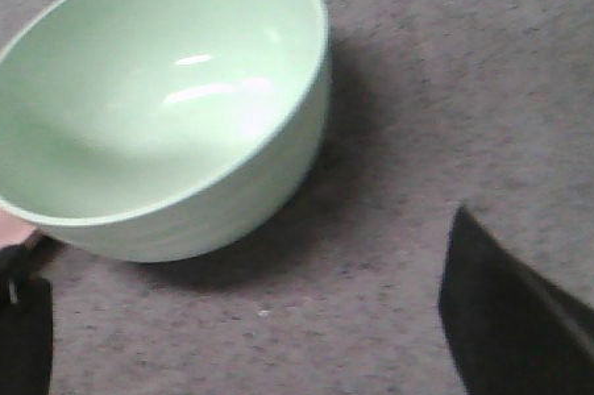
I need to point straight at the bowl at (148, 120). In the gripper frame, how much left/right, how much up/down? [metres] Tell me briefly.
It's 0.057 meters left and 0.084 meters down.
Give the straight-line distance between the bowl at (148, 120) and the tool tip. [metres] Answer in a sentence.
Right now, the bowl at (148, 120) is 0.309 meters from the gripper tips.
